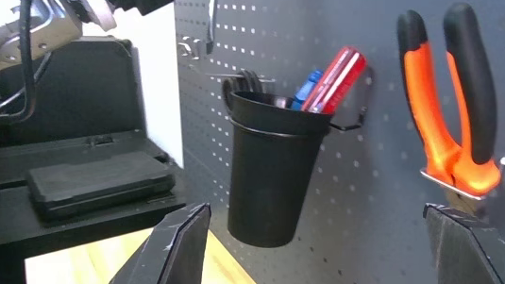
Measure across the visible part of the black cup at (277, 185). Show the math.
Physical span: about 13.6 cm
Endpoints: (274, 246), (282, 97)
Apparent span = sqrt((282 - 274)^2 + (246 - 97)^2) = 149 px
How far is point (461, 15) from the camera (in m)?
0.172
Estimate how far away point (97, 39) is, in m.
1.264
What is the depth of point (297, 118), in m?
0.272
